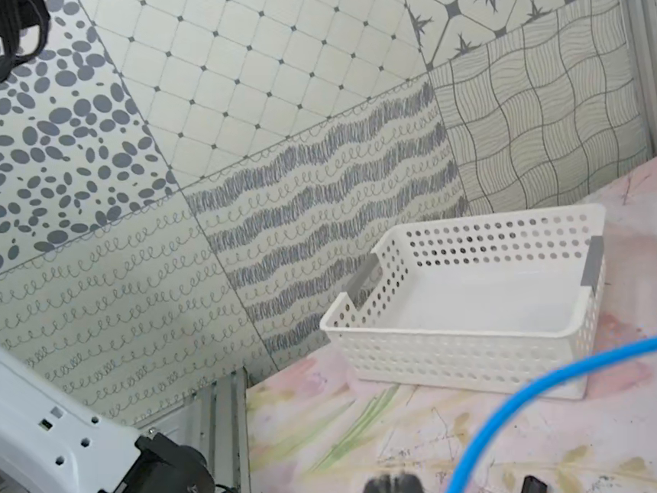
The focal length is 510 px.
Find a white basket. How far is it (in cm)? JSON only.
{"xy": [470, 301], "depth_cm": 65.5}
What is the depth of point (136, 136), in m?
0.609
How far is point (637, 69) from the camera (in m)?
0.790
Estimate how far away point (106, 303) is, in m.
0.655
